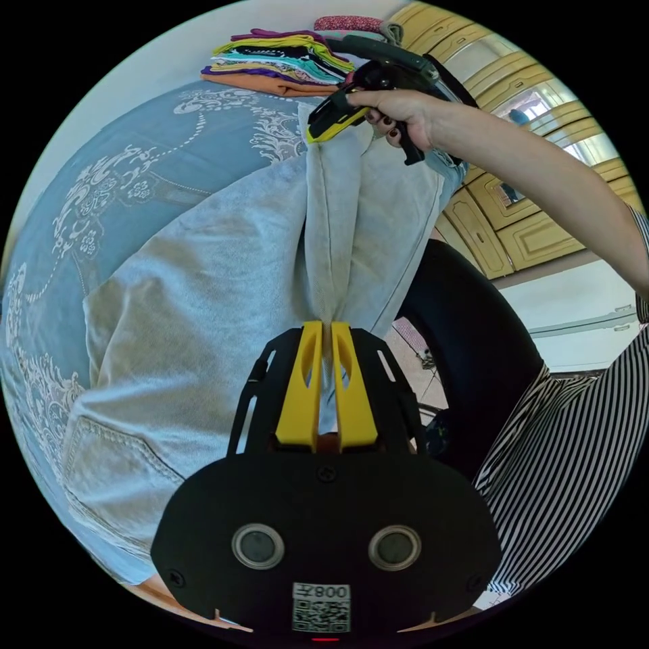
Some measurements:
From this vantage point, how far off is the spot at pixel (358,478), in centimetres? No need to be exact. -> Estimated at 5 cm.
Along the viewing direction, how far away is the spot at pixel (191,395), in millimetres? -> Maybe 111 mm.
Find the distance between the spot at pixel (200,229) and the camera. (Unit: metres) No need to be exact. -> Maybe 0.12 m.
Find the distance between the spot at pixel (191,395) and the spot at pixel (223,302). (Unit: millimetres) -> About 71 mm, straight-line.
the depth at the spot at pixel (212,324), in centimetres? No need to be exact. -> That's 12 cm.
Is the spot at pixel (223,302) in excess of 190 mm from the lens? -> No.
